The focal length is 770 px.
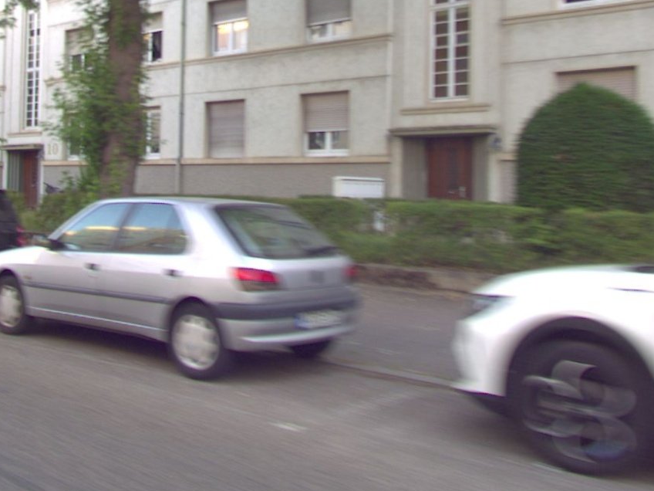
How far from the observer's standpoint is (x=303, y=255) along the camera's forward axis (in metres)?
6.11

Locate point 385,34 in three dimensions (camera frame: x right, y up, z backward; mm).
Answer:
(1480, 5137, -19314)

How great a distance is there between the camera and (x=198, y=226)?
6.10 m

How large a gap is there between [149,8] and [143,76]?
1236 mm

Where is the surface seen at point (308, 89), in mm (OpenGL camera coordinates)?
(-479, 4079, -20727)

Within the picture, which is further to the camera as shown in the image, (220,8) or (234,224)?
(220,8)

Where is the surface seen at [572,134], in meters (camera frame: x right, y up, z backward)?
(3.36, 1.50, -11.14)

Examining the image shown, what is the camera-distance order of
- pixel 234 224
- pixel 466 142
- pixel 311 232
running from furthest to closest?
pixel 466 142
pixel 311 232
pixel 234 224

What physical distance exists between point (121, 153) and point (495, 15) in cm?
955

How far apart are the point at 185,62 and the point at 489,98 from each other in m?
9.85

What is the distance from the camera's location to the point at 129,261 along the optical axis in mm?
6338

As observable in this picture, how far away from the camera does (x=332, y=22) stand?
2052 centimetres

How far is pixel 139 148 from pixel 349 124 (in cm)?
791

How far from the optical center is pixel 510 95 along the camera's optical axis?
58.4 feet

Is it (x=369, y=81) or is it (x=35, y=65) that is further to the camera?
(x=35, y=65)

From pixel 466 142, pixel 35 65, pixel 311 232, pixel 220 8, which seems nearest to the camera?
pixel 311 232

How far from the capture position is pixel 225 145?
22.8 meters

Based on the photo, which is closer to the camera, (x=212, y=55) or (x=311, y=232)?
(x=311, y=232)

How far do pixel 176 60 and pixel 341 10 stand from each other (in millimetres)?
6069

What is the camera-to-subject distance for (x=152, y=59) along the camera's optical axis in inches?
518

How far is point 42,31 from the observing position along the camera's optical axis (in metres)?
27.7

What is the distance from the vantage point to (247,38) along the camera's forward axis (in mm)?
21836

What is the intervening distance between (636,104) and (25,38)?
967 inches
